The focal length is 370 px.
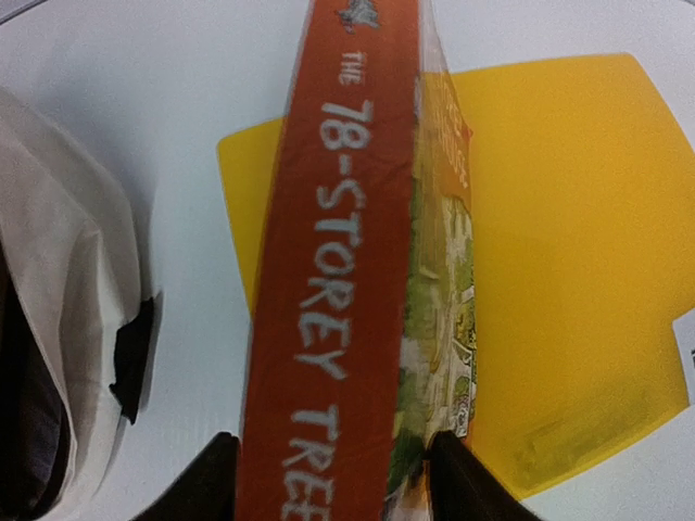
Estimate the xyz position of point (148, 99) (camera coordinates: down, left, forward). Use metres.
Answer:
(-0.116, 0.137, 0.228)

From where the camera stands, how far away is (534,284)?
17.8cm

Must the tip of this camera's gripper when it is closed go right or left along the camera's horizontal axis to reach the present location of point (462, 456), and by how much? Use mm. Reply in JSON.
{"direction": "right", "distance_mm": 24}

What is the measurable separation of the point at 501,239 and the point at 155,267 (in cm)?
19.4

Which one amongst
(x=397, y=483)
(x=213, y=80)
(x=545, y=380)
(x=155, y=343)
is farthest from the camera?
(x=213, y=80)

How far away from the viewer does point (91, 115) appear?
23.3cm

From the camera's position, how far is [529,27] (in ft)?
0.697

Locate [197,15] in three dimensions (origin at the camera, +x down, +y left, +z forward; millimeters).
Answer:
(-197, 114, 242)

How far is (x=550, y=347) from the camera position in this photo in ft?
0.560

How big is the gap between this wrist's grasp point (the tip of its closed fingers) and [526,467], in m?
0.128

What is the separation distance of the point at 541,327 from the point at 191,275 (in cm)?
19.1

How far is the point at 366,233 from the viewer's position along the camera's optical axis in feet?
0.199

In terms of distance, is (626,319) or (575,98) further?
(575,98)

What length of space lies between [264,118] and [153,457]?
0.704 ft

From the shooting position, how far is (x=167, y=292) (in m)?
0.199

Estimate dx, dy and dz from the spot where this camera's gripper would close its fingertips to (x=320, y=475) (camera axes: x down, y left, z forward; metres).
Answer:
(-0.018, 0.005, -0.042)

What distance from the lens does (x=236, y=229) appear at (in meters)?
0.201

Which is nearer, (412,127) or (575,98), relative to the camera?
(412,127)

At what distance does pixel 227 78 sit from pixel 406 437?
240 mm

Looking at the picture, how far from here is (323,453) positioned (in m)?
0.053

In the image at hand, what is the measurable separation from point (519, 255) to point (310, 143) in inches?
6.08

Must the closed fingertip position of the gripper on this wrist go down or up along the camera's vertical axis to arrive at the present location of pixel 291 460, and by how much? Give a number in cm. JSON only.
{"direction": "up", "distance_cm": 2.0}

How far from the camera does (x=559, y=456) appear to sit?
0.158m

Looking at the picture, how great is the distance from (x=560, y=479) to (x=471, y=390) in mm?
85

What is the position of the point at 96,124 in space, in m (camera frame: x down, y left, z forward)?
(-0.104, 0.185, 0.231)

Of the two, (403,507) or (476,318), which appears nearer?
(403,507)

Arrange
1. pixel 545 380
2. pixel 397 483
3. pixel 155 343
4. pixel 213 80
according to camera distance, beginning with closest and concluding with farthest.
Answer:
pixel 397 483, pixel 545 380, pixel 155 343, pixel 213 80
